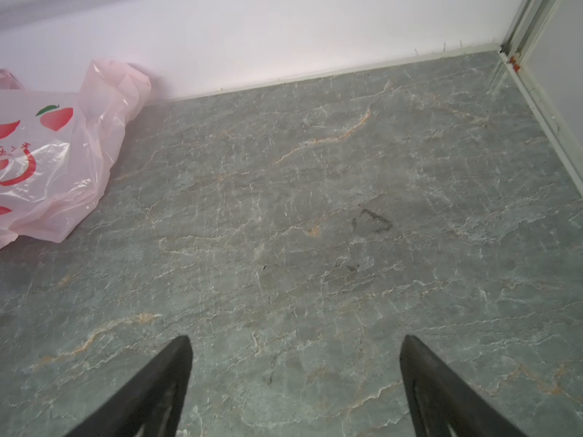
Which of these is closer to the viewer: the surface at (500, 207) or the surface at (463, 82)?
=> The surface at (500, 207), by the look of it.
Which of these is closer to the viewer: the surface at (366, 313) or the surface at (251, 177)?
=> The surface at (366, 313), by the look of it.
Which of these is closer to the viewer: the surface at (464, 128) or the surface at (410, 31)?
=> The surface at (464, 128), by the look of it.
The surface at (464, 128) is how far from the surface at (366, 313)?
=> roughly 283 mm
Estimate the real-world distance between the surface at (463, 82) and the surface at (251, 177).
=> approx 364 mm
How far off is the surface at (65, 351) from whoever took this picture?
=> That's 316 mm.
